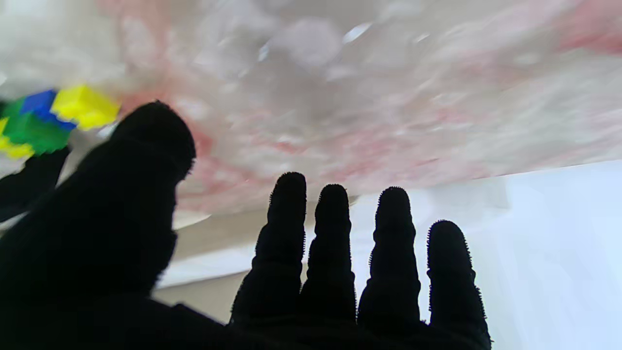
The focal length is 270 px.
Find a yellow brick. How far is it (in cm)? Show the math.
Position in the image: (83, 107)
Edges: (77, 125), (94, 90)
Span in the image = √((94 - 77)² + (125 - 90)²) = 39 px
Actual span ≈ 3.6 cm
Distance from the camera = focal length × actual span / span in the image = 270 × 3.6 / 39 = 24.9 cm
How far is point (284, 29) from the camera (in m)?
0.185
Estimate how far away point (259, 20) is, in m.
0.178
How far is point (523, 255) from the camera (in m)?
0.421
